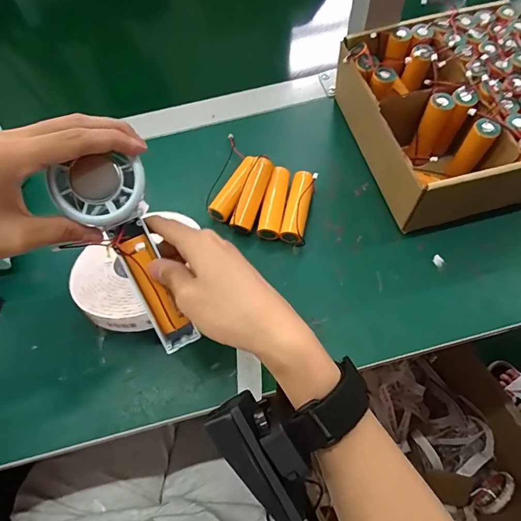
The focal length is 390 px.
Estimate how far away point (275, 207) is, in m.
0.374
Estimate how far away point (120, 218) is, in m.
0.261
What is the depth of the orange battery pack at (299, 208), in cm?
37.5
